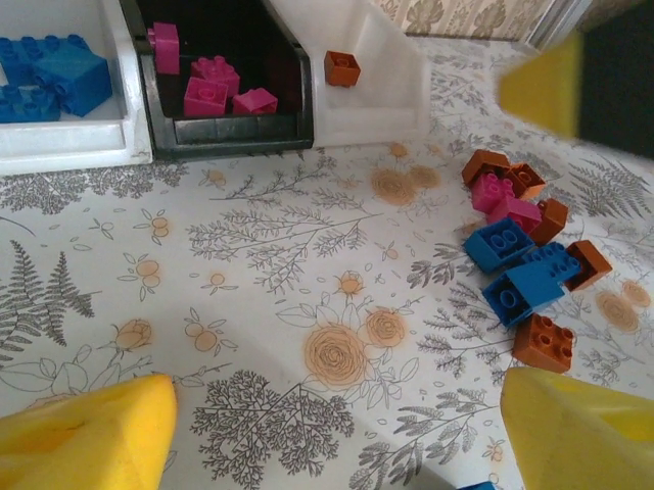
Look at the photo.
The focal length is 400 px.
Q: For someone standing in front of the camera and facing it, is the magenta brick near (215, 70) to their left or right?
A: right
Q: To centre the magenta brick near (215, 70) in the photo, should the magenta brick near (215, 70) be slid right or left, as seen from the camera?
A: right
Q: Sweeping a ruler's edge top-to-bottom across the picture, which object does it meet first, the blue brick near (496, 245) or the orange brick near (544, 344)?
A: the blue brick
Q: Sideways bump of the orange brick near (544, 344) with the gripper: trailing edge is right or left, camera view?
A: left
